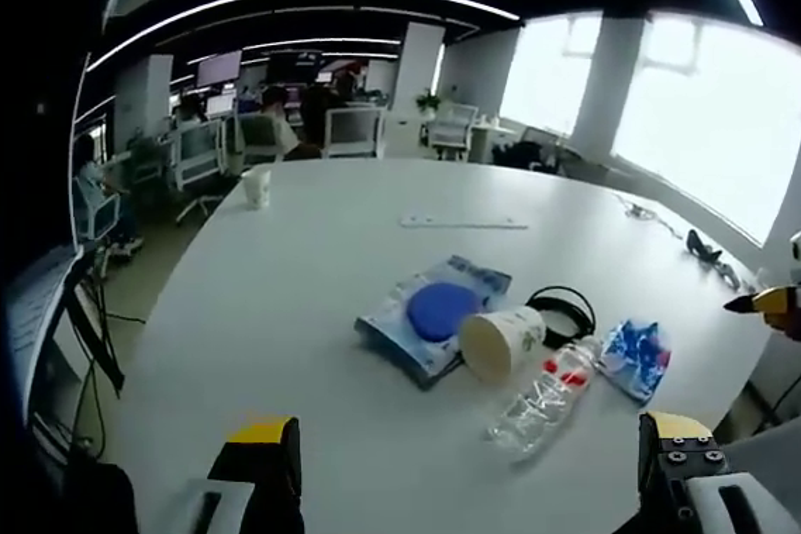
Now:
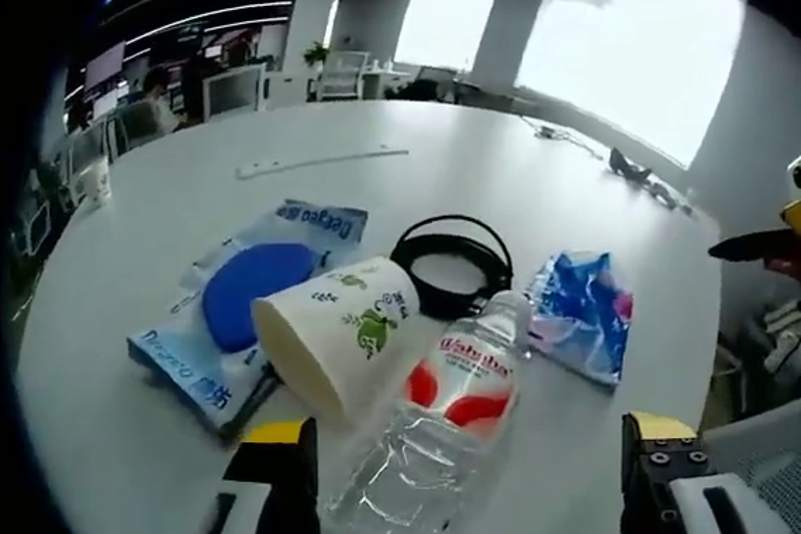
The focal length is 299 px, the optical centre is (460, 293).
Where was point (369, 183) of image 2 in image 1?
[504, 250]
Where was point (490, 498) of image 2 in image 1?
[567, 439]
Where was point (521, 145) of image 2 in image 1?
[615, 225]
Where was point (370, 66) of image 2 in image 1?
[479, 120]
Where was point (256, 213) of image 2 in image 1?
[431, 259]
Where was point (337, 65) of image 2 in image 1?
[448, 115]
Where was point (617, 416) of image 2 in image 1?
hidden
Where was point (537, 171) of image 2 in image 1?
[622, 252]
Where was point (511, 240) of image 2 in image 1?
[597, 307]
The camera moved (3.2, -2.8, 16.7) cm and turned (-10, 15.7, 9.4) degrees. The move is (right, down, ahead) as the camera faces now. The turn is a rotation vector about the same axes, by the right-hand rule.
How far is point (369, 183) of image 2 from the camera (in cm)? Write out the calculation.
In image 1: (504, 250)
Lens distortion: too large to triangulate
Depth: about 36.2 cm
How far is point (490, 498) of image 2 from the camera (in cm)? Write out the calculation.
In image 1: (567, 439)
Lens distortion: too large to triangulate
Depth: about 13.6 cm
